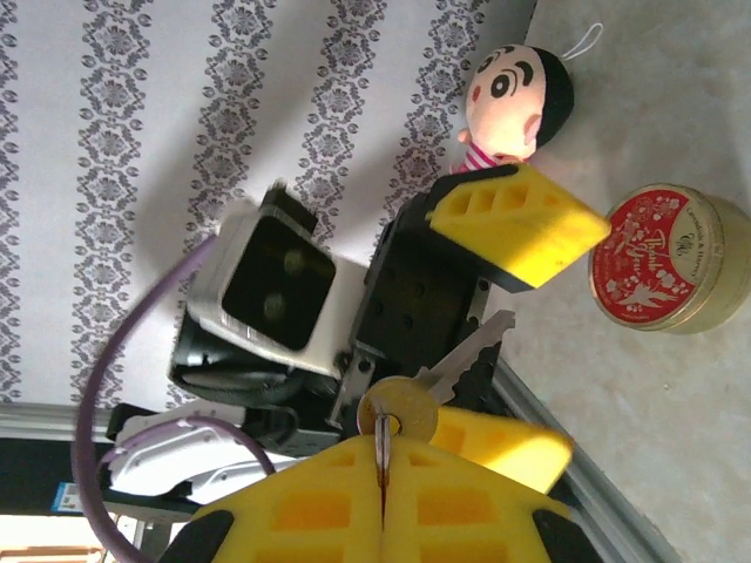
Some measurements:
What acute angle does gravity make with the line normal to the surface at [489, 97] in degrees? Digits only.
16
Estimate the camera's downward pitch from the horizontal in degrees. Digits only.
16
